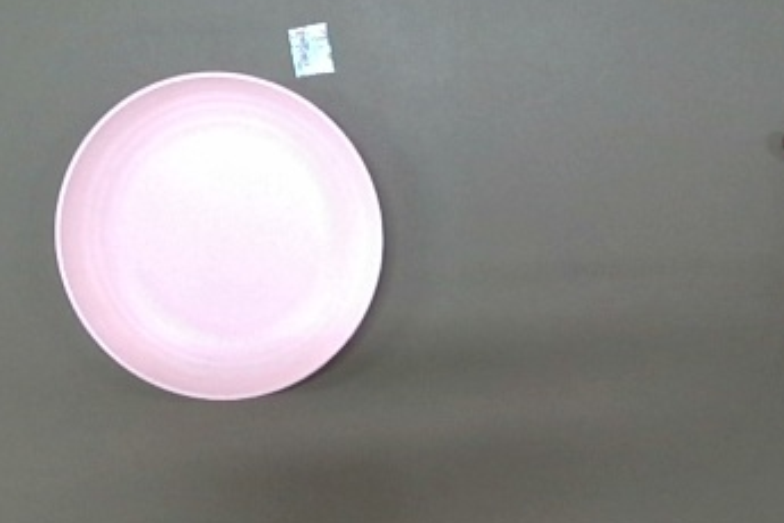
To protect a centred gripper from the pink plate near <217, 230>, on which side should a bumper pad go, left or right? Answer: left
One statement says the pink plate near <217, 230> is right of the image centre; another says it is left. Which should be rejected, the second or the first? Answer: the first
